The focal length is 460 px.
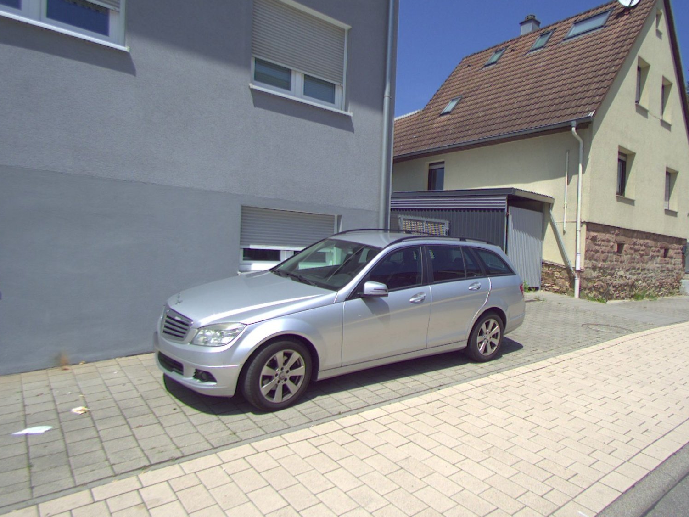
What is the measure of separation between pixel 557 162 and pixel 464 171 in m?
3.28

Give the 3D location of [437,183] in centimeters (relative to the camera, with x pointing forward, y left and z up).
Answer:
(1613, -335, 257)

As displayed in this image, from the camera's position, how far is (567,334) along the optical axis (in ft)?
22.9

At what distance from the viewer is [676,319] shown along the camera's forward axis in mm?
8855

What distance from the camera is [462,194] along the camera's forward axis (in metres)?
12.4

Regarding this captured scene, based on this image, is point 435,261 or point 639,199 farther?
point 639,199

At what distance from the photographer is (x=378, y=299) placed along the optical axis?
439 centimetres

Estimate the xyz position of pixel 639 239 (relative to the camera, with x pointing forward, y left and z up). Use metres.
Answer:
(13.28, -8.99, 0.55)

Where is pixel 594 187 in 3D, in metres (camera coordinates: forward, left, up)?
(11.44, -6.52, 1.78)

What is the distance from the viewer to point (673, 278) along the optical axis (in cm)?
1510

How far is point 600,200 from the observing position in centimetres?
1162

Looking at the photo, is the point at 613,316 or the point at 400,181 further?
the point at 400,181

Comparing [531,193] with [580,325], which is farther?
[531,193]

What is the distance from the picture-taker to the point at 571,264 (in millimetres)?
11746

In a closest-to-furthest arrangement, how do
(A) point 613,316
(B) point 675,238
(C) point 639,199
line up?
(A) point 613,316, (C) point 639,199, (B) point 675,238

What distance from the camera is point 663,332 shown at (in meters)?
7.34

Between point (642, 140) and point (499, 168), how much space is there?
4308 millimetres

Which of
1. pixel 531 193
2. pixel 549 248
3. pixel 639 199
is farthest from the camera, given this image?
pixel 639 199

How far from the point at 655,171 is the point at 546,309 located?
838cm

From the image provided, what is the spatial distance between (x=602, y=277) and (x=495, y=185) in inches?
157

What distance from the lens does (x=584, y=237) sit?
1150 cm

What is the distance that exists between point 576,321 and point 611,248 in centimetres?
542

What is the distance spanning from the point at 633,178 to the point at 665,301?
11.8 ft
